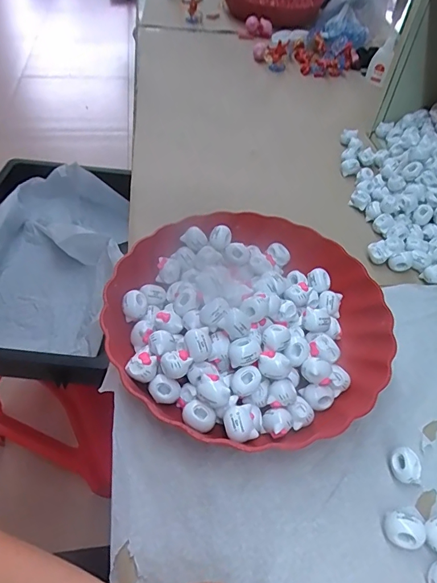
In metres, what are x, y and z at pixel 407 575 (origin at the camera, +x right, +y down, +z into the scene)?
(0.127, 0.191, 0.280)

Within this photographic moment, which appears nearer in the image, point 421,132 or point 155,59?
point 421,132

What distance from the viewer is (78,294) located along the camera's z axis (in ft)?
2.337

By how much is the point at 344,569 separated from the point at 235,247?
27.9 cm

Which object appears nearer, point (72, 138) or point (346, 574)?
point (346, 574)

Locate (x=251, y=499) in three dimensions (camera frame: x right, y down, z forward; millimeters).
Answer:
(24, 149, 299)

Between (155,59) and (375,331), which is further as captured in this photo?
(155,59)

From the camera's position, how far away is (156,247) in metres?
0.405

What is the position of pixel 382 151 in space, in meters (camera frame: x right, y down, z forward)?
(0.237, -0.202, 0.600)

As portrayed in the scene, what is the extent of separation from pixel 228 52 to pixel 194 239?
2.021ft

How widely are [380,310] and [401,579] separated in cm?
20.0

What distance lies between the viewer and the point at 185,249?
421 millimetres

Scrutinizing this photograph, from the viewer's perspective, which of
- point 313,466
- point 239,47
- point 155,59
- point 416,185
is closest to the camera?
point 313,466

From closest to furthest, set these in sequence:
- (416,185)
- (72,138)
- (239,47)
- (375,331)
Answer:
(375,331), (416,185), (239,47), (72,138)

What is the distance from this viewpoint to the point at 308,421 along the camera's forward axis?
324mm

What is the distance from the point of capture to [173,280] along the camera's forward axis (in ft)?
1.340

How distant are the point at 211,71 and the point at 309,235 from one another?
0.548m

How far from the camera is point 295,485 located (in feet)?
1.013

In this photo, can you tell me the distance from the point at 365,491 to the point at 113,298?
0.818 feet

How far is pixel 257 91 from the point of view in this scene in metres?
0.712

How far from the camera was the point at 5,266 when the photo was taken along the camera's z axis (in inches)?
29.87

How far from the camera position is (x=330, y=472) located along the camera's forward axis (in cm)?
31.7

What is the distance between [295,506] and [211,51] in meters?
0.835
